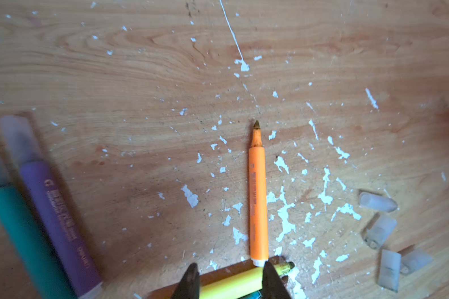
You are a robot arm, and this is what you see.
[request] Someone facing the camera is told to glance toward the green pen at x=29, y=236. With 12 o'clock straight ahead, should they glance nearer 9 o'clock or 3 o'clock?
[reply] 3 o'clock
[request] If a cursor moved straight across the picture from left to right, would it pass the white flecks at x=283, y=218 before the green pen at x=29, y=236?
[reply] no
[request] Is the sign of range_to(the white flecks at x=283, y=218) minus range_to(the green pen at x=29, y=236) negative or positive?
[reply] positive
